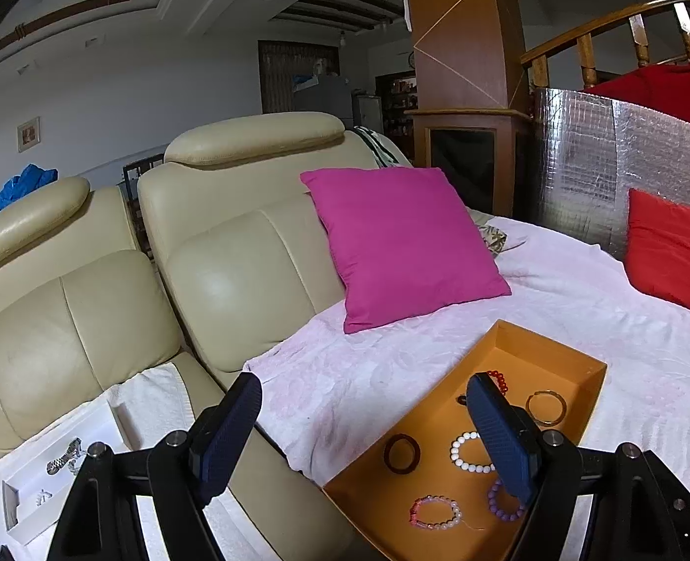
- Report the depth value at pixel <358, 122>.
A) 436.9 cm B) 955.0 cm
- A
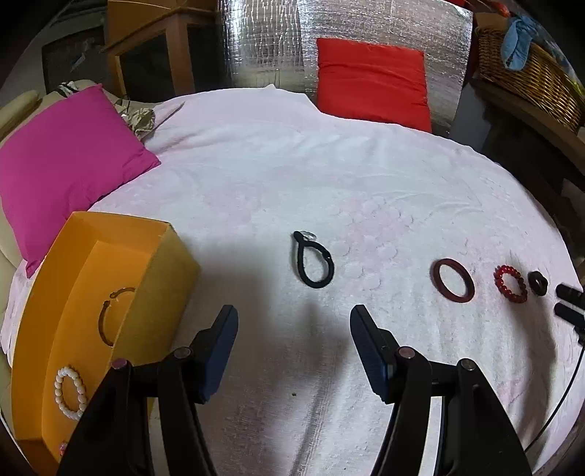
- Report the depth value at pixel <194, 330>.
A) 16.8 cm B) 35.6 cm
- A
